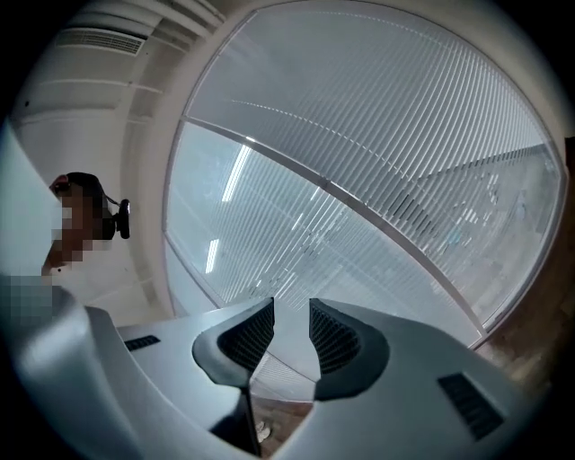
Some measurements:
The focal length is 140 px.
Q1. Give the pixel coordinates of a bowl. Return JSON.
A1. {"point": null}

Q2. If I drew a straight line from the spot at pixel x=315, y=243 to the spot at pixel x=382, y=221, how long would it be in millimeters? Return JSON.
A2. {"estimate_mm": 227}

Q3. ok so the spot at pixel x=309, y=343 and the slats at x=377, y=136, which one is further away from the camera in this shot
Return JSON.
A3. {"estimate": "spot at pixel x=309, y=343"}

